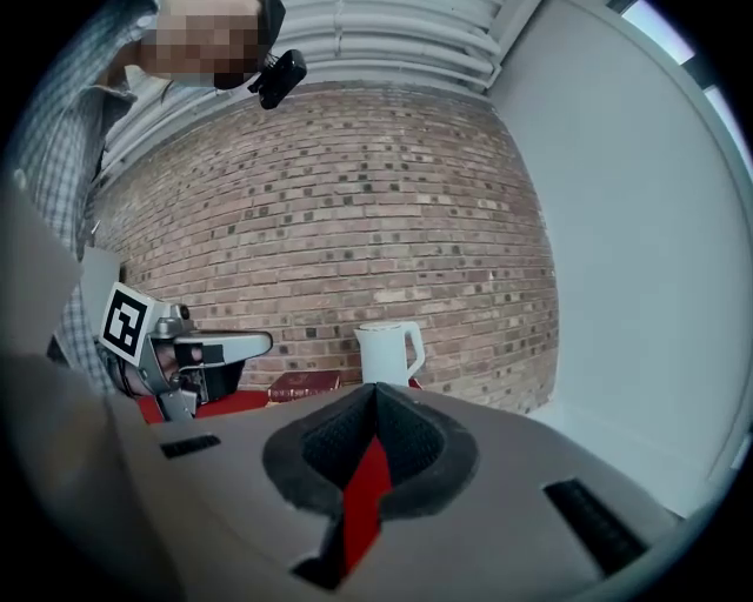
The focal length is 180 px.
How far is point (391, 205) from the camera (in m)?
0.691
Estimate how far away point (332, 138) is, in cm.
67.7
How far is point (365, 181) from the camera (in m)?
0.685
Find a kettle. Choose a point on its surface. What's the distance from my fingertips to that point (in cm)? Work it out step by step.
Where the fingertips would meet: pixel (365, 381), depth ≈ 10.7 cm
Kettle: pixel (380, 339), depth ≈ 50.9 cm
Ahead = object depth - fingertip depth = 50.9 - 10.7 = 40.2 cm
Right of the fingertips ≈ 2.0 cm
Down from the fingertips ≈ 6.6 cm
Distance = √(ahead² + right² + down²) = √(40.2² + 2.0² + 6.6²) = 40.8 cm
